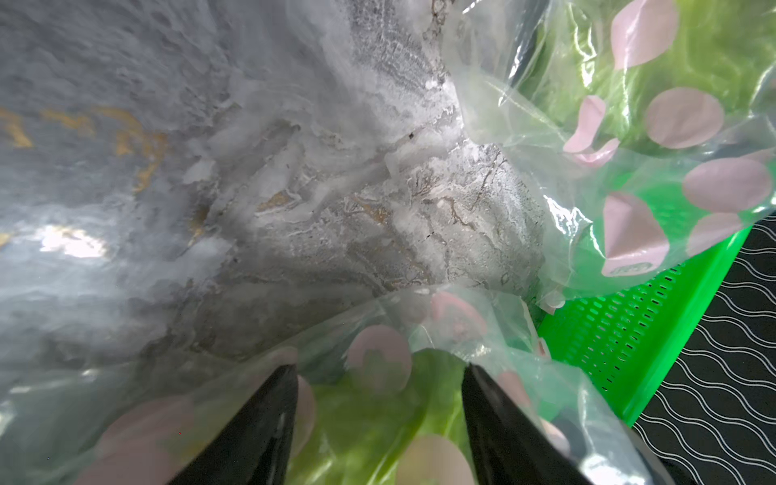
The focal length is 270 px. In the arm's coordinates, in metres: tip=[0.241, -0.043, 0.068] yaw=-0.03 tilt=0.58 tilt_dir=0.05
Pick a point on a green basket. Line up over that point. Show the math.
Green basket: pixel (621, 336)
Spot straight below the gripper: (320, 291)
Error right in the image ≈ 0.250 m
Error up in the image ≈ -0.102 m
Image right, in the arm's axes = (cos(yaw), sin(yaw)) = (cos(-0.03), sin(-0.03)) = (1.000, -0.030)
Image up, in the arm's axes = (-sin(yaw), cos(yaw)) = (0.030, 1.000)
Move = error right × image right + error up × image up = 0.250 × (1.000, -0.030) + (-0.102) × (0.030, 1.000) = (0.247, -0.109) m
Goal = tip + move = (0.241, -0.043) + (0.247, -0.109) = (0.488, -0.152) m
Distance to move = √(0.247² + (-0.109)²) = 0.270 m
Lined up already (within 0.02 m)? 0.270 ≥ 0.02, so no
